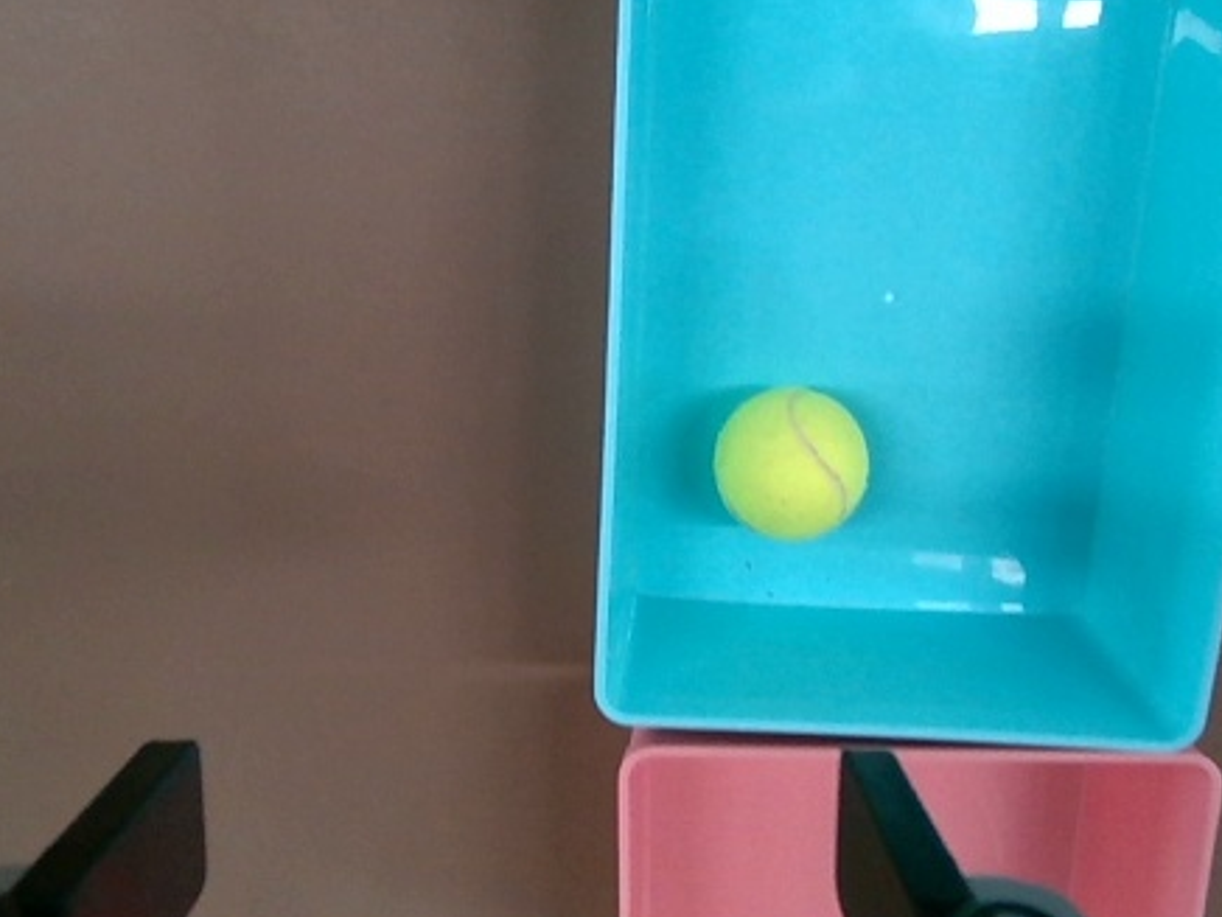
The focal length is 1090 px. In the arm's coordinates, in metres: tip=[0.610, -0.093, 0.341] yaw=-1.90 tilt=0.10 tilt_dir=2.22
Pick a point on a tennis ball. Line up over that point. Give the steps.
Tennis ball: pixel (788, 464)
Spot straight below the gripper: (603, 406)
Offset right in the image ≈ 0.074 m
Offset up in the image ≈ -0.031 m
Image right, in the arm's axes = (cos(yaw), sin(yaw)) = (cos(-1.90), sin(-1.90)) = (-0.323, -0.946)
Image up, in the arm's axes = (-sin(yaw), cos(yaw)) = (0.946, -0.323)
Move = offset right * image right + offset up * image up = 0.074 * (-0.323, -0.946) + (-0.031) * (0.946, -0.323) = (-0.053, -0.060) m
Target = tip + move = (0.610, -0.093) + (-0.053, -0.060) = (0.557, -0.153) m
Distance to move = sqrt((-0.053)^2 + (-0.060)^2) = 0.080 m
Lined up to begin with (within 0.02 m)? 0.080 >= 0.02, so no
